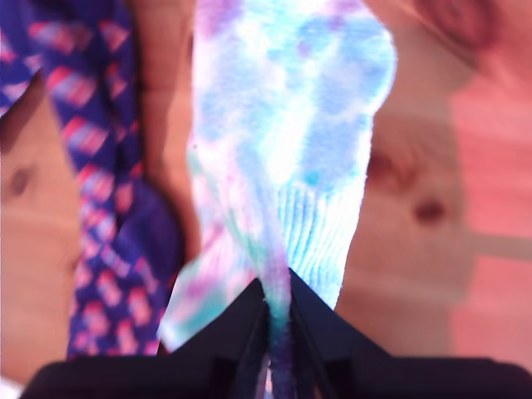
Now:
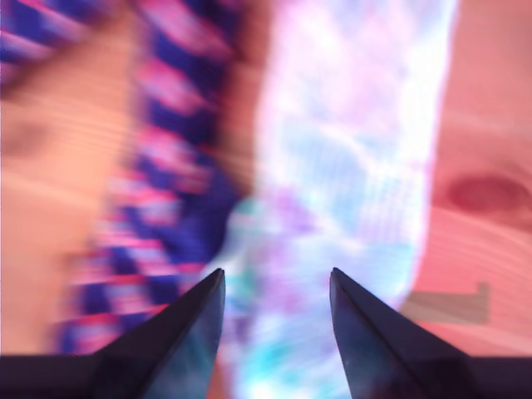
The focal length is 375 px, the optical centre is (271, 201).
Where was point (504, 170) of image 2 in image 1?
hidden
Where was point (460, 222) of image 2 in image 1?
hidden
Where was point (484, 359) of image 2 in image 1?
on the gripper
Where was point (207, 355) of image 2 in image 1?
on the gripper
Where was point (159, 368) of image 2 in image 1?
on the gripper
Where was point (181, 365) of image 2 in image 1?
on the gripper
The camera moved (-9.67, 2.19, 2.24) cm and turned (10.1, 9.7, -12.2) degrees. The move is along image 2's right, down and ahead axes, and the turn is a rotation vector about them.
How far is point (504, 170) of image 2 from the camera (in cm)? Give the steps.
In image 1: hidden, so can't triangulate
Depth by eye ≈ 17.3 cm
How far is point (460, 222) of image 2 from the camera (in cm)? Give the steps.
In image 1: hidden, so can't triangulate
Depth by eye ≈ 17.7 cm
